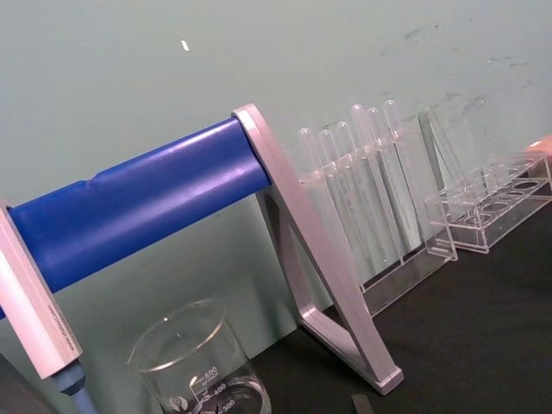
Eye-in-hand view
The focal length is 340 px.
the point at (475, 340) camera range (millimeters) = 369
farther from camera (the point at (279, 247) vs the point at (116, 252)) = point at (279, 247)
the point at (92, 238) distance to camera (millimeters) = 265
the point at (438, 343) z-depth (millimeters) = 381
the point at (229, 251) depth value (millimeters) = 463
